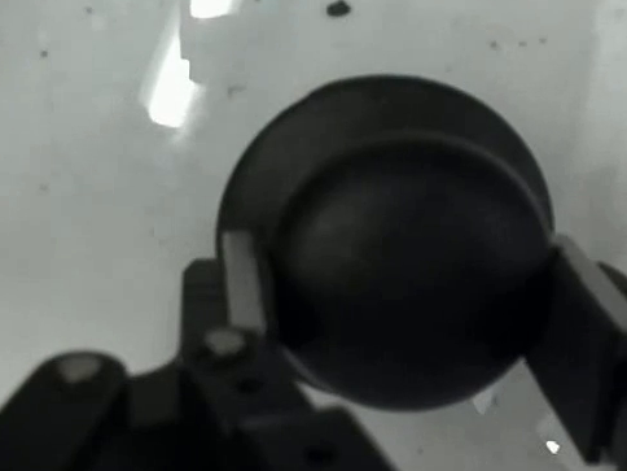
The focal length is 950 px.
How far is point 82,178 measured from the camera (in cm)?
20.3

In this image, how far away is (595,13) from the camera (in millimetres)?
201

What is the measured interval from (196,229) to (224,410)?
0.099 metres

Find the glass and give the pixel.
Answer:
(34,132)

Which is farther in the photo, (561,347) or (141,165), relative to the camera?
(141,165)

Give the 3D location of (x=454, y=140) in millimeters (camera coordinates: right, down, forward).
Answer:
(22, -15, 154)

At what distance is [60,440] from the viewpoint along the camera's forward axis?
104mm

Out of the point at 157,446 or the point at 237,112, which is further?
the point at 237,112

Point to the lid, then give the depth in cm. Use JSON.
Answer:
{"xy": [360, 38], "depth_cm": 19.9}

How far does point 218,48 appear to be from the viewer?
0.198 metres

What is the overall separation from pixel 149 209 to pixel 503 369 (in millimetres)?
85

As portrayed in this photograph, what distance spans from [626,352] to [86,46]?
122 millimetres

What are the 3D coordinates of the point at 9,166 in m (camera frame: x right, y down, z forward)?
(-0.066, -0.015, 0.201)

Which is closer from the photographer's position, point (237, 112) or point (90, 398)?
point (90, 398)

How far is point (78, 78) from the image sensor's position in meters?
0.198

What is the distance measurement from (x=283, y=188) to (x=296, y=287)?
1.7 centimetres

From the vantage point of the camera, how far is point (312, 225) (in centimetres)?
15.1

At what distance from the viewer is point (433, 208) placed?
0.491 ft

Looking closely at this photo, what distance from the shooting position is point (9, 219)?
204 millimetres
